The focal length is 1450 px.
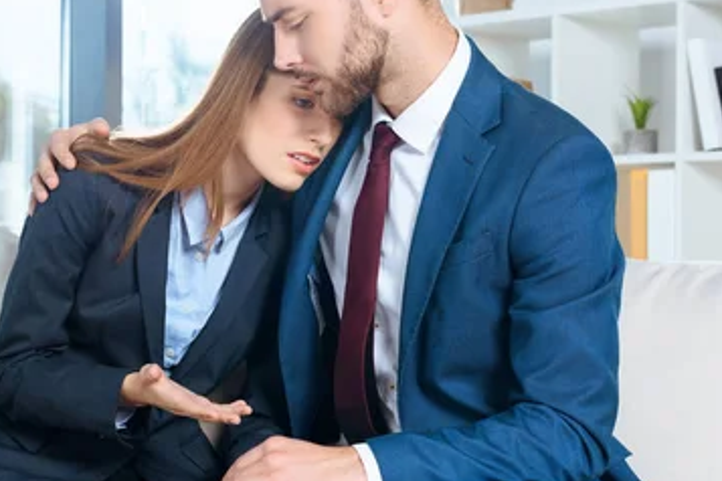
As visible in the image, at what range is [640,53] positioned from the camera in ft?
14.2

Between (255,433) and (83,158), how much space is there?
45 cm

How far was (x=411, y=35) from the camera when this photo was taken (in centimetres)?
185

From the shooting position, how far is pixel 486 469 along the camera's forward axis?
1.61 meters

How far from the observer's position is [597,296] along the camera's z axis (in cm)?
167

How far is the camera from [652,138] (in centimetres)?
403

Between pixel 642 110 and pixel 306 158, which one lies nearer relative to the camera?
pixel 306 158

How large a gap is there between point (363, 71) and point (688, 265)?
584 mm

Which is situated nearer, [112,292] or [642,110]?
[112,292]

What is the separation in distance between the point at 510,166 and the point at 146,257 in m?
0.52

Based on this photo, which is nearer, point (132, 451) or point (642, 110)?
point (132, 451)

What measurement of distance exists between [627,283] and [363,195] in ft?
1.47

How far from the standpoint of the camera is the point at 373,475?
1.59 metres

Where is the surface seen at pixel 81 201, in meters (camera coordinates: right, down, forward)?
(-0.38, -0.05, 1.94)

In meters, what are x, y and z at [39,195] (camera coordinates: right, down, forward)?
(-0.44, -0.06, 1.95)

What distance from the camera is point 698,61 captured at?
385 cm

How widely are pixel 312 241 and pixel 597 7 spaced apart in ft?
7.80

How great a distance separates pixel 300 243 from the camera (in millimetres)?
1854

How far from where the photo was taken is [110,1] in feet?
15.8

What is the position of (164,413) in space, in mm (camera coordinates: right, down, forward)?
(-269, 237, 1971)

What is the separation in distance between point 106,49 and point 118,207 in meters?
2.99
